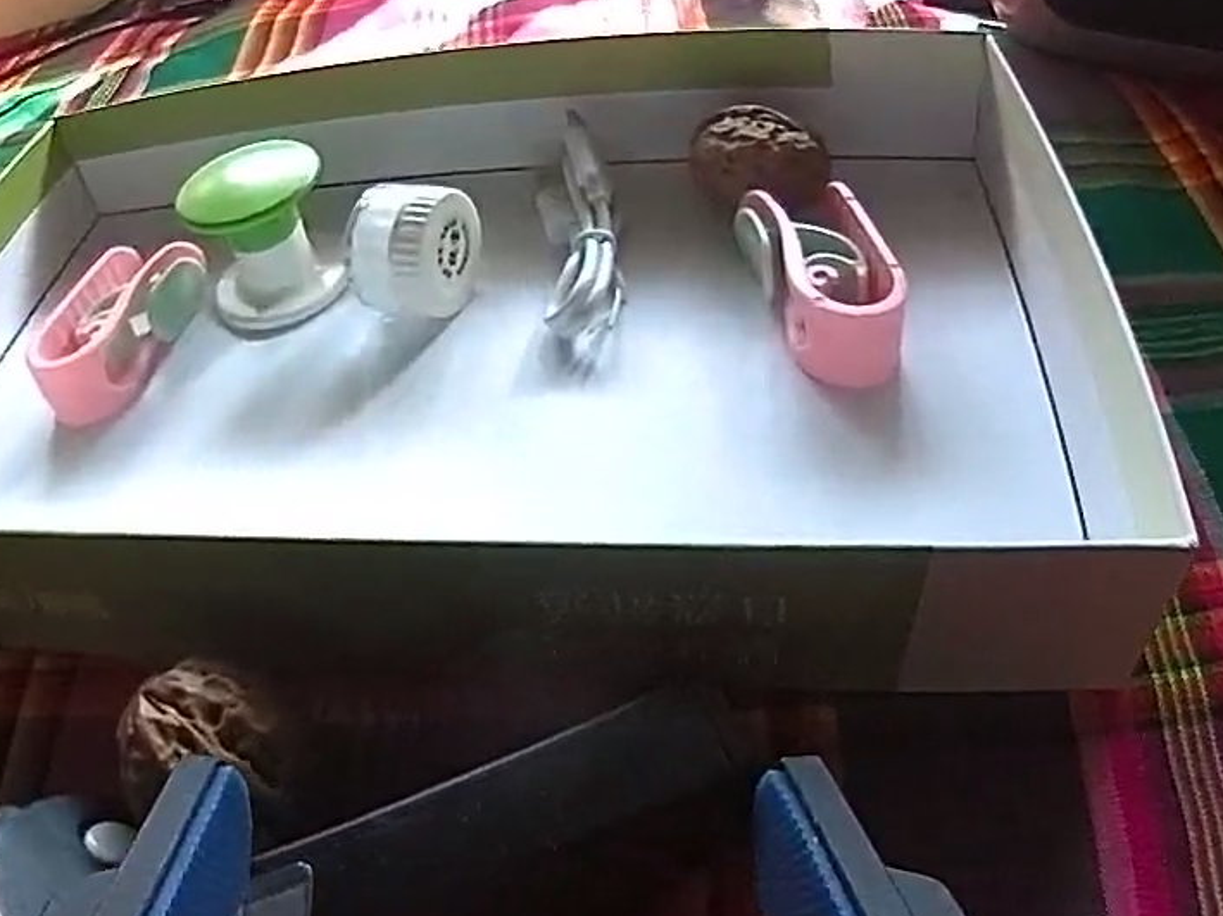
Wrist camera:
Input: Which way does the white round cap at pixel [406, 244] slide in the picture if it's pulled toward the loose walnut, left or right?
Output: left
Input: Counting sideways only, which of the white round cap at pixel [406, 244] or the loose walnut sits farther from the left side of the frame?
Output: the white round cap
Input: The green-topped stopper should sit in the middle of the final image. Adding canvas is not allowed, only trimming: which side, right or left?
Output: right
